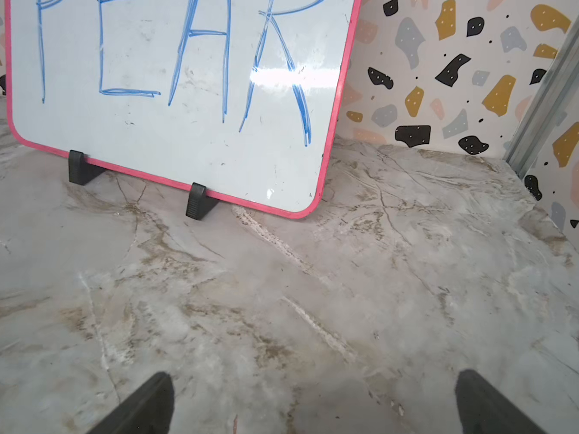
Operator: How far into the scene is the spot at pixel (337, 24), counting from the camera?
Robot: 0.234 metres
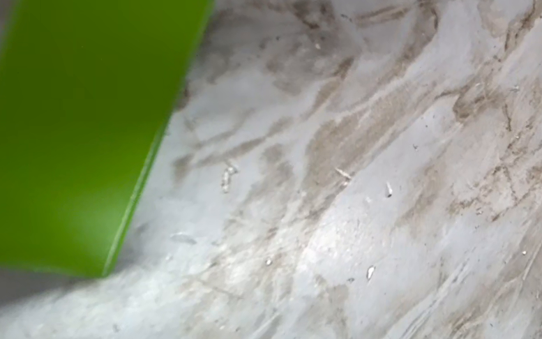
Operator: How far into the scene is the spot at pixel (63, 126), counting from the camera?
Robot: 0.099 metres
